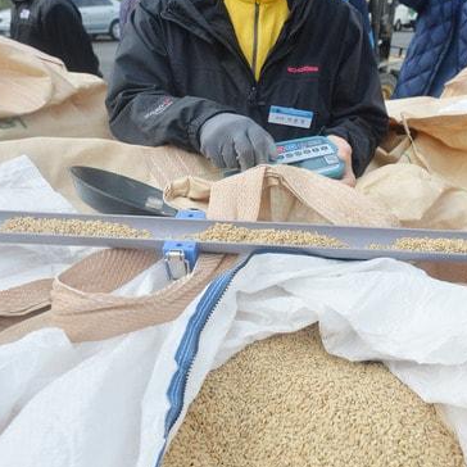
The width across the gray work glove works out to 10.0 centimeters.
